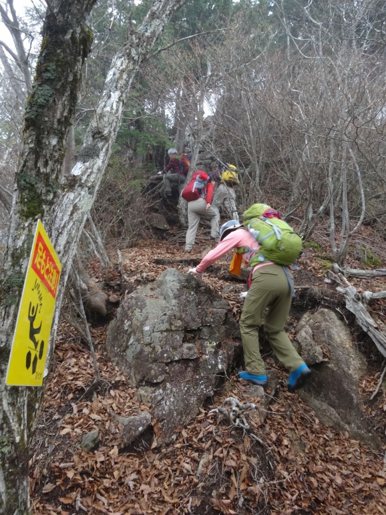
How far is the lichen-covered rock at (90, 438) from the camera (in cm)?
313.9
